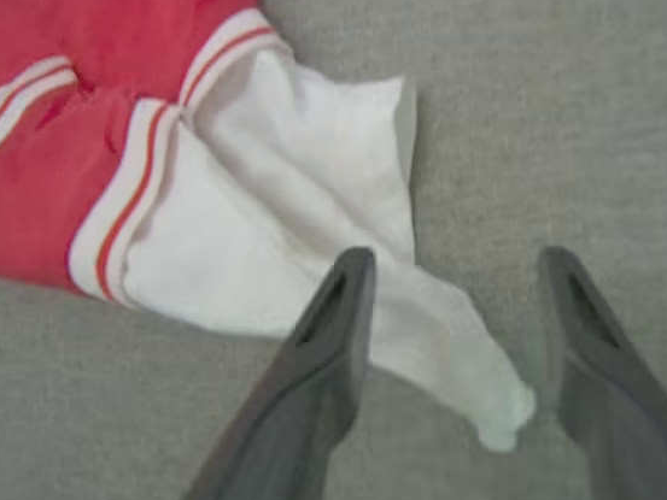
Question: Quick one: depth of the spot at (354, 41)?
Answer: about 181 millimetres

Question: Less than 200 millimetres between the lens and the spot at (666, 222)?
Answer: yes

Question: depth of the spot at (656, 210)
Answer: about 132 millimetres

